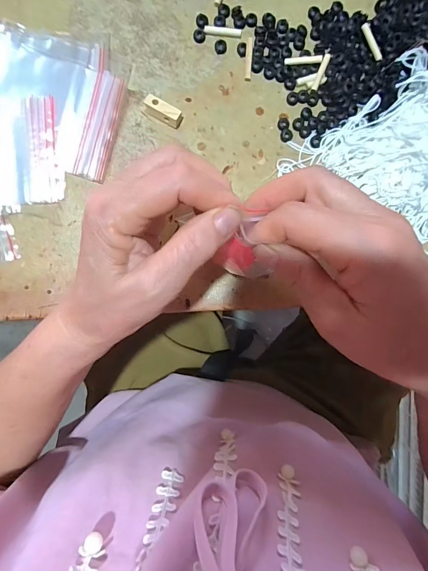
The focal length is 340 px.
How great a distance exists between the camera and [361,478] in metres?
0.289

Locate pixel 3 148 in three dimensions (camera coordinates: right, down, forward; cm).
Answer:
(-16.9, -11.0, 27.4)

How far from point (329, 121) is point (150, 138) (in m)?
0.150

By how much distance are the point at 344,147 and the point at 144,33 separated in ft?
0.626

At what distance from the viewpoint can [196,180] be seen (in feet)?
0.548

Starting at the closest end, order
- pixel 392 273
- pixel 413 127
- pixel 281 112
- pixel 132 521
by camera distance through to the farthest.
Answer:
pixel 392 273 < pixel 132 521 < pixel 413 127 < pixel 281 112

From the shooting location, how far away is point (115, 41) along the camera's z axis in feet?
0.920

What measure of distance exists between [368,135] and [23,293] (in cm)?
30.9

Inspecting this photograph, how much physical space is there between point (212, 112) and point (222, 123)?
0.039 ft

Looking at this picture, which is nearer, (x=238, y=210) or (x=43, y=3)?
(x=238, y=210)

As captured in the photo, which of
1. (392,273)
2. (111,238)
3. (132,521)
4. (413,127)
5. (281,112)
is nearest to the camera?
(392,273)

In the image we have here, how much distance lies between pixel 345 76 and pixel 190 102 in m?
0.131

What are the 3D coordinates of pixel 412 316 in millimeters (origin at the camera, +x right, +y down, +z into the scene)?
(87, 13, 149)

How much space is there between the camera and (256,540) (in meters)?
0.201

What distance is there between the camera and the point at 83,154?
10.91 inches

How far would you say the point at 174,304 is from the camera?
0.928ft

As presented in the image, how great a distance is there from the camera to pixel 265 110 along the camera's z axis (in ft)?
0.946

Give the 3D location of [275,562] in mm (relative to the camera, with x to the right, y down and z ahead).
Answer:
(35, 157, 193)

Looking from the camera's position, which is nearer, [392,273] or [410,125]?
[392,273]

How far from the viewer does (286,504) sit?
9.05 inches

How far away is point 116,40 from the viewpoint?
0.921 ft

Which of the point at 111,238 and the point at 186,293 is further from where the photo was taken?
the point at 186,293
